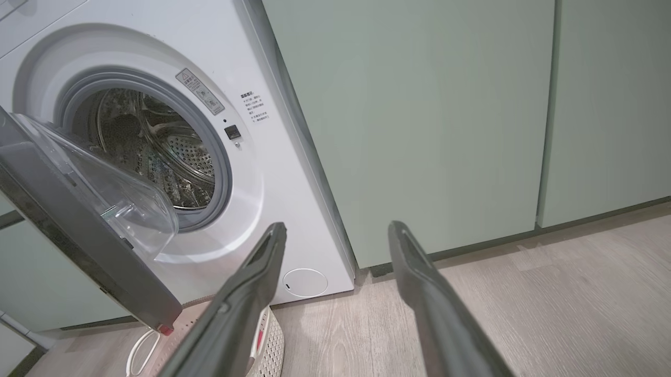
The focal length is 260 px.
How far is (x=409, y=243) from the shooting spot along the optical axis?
0.304 feet

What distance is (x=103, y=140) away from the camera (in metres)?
0.566

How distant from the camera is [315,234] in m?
0.573

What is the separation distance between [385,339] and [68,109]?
77.2 centimetres

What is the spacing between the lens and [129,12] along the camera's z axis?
0.356m

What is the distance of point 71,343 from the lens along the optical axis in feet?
2.988

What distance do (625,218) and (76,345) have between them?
1.781m

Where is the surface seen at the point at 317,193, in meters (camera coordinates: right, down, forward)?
(-0.038, -0.033, 0.525)

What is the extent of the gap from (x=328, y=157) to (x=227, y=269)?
1.254ft

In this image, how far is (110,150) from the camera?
603 millimetres

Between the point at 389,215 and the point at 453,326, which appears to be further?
the point at 389,215

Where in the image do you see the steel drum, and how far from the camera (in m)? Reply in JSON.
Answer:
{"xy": [152, 146], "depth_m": 0.759}

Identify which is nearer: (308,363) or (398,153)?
(398,153)

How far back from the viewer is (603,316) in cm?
46.1

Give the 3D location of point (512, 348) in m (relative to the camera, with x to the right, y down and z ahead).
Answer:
(0.333, 0.263, 0.473)

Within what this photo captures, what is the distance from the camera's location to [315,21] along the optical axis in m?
0.374

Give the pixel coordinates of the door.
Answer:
(84, 220)

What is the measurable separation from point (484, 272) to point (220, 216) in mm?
644

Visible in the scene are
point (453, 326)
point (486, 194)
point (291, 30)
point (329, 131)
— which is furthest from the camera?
point (486, 194)
